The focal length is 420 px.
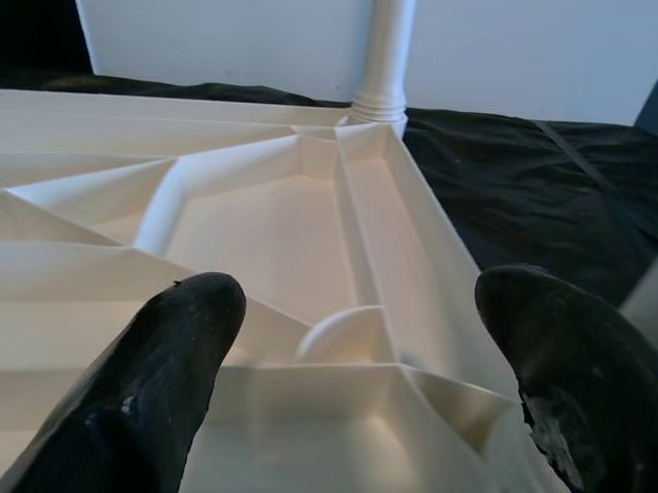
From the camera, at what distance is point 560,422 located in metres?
0.07

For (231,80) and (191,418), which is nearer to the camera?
(191,418)

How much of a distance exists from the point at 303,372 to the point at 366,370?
0.065ft

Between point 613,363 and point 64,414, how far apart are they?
0.08 meters

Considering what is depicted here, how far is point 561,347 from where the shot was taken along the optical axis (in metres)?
0.07

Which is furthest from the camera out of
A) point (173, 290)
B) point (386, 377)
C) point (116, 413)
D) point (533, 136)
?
point (533, 136)

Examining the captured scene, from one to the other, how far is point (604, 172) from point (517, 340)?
1.381ft

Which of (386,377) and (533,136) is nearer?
(386,377)

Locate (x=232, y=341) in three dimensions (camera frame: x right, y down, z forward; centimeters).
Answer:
(-2.3, 2.4, 9.7)

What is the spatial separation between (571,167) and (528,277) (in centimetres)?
39.3

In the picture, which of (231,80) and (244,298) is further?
(231,80)

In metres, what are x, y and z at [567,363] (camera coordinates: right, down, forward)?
(0.041, 0.021, 0.072)

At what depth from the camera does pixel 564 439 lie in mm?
70

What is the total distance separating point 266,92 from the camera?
1.556 feet

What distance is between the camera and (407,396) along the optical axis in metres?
0.13

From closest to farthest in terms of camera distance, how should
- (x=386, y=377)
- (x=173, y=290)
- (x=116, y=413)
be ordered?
(x=116, y=413)
(x=173, y=290)
(x=386, y=377)

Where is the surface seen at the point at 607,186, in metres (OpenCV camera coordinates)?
(0.261, -0.051, 0.390)

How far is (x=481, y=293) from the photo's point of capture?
0.10m

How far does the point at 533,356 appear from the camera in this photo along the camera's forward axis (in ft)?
0.26

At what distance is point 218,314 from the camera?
0.09 meters

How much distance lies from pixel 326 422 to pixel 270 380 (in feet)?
0.09

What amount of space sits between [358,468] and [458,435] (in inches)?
1.25

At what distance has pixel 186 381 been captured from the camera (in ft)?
0.23
